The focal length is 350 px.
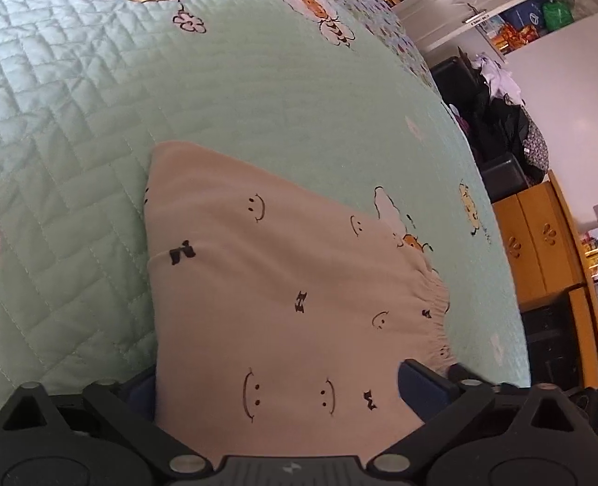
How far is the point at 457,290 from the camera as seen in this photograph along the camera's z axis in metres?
0.355

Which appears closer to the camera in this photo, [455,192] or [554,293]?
[455,192]

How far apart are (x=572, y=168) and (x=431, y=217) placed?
5.706 ft

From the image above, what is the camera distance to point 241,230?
0.471 ft

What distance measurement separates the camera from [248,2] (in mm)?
281

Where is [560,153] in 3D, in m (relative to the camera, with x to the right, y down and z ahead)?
(1.440, -0.540, 1.484)

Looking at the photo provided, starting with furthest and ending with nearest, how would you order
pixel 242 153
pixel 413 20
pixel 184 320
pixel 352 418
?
pixel 413 20 > pixel 242 153 > pixel 352 418 > pixel 184 320

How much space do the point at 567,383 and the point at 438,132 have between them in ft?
4.177

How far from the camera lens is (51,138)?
0.370ft

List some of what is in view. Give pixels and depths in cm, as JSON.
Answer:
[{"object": "wooden cabinet", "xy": [537, 233], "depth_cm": 110.2}, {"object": "beige garment", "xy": [268, 284], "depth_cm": 14.4}, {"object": "green quilted bedspread", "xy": [53, 122], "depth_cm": 11.5}]

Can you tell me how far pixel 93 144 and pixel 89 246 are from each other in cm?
4.7

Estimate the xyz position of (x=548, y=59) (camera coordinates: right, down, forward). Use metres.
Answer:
(1.610, -1.249, 1.594)

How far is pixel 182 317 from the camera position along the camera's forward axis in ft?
0.359

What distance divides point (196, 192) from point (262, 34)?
21.2 cm

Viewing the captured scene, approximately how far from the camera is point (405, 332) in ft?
0.683

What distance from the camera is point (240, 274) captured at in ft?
0.441

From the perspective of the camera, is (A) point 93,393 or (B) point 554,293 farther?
(B) point 554,293

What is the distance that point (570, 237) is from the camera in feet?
3.247
